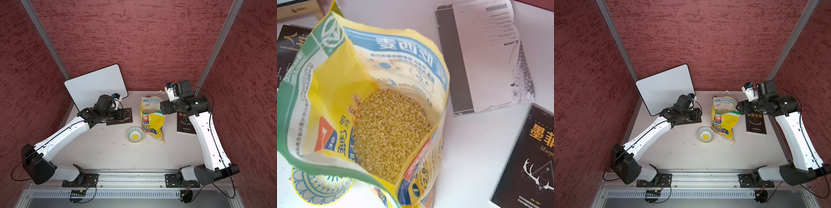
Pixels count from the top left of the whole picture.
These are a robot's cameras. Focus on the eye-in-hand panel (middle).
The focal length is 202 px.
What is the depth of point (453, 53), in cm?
46.8
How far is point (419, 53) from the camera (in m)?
0.213
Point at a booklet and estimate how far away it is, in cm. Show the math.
Location: (481, 54)
Edge pixels: (474, 0), (495, 109)
Size in pixels = √((495 − 474)² + (109 − 0)²) = 111 px
Real size ≈ 25.5 cm
Distance from the camera = focal length × real size ÷ size in pixels = 202 × 25.5 ÷ 111 = 46.4 cm
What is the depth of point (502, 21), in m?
0.477
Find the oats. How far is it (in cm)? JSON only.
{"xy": [391, 132], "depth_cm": 33.8}
